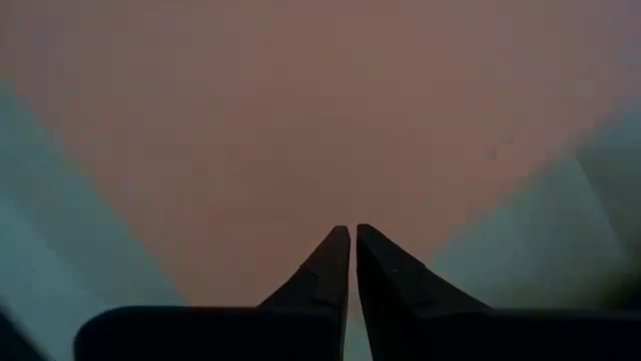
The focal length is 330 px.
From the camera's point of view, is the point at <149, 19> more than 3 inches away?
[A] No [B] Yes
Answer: B
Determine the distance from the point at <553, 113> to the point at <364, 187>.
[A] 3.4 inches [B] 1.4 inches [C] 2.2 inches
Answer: A
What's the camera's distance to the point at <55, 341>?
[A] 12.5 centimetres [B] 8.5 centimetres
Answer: A
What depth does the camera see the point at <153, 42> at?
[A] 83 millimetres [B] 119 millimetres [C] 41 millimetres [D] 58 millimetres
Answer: B
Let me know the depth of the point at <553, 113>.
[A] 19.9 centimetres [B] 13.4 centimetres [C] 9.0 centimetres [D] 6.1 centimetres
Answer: B
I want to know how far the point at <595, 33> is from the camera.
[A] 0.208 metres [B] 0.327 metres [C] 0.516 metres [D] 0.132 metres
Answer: D
